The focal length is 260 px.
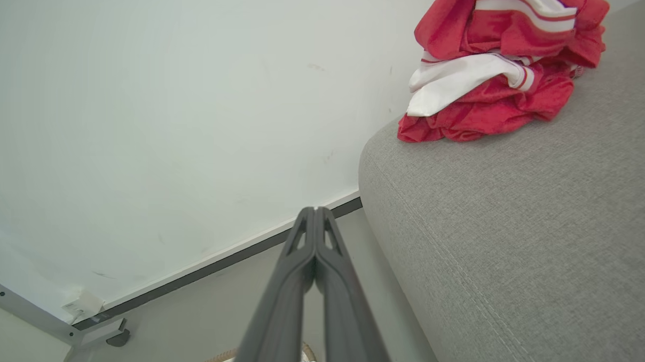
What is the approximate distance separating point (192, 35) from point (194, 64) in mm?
55

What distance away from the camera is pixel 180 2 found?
20.37 inches

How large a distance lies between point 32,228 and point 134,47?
0.621 meters

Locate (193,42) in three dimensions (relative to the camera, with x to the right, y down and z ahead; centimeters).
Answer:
(-27.1, -29.1, 55.2)

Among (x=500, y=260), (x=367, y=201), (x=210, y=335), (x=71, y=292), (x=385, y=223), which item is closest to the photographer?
(x=500, y=260)

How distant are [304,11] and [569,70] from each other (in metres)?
0.481

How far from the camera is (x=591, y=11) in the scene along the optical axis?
0.664 ft

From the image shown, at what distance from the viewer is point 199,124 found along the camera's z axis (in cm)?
63.2

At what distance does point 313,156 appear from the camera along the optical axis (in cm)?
71.8

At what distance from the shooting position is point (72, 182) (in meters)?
0.645

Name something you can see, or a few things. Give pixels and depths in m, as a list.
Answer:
- clothing (489, 65): 0.249 m

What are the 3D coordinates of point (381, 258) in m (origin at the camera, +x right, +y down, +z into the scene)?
(0.147, 0.195, 0.645)

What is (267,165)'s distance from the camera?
0.710 metres

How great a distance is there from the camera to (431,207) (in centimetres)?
27.3

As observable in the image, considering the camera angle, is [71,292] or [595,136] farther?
[71,292]

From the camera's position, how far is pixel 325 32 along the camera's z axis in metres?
0.582

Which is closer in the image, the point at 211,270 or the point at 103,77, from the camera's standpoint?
the point at 103,77

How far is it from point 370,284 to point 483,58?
49.8 centimetres
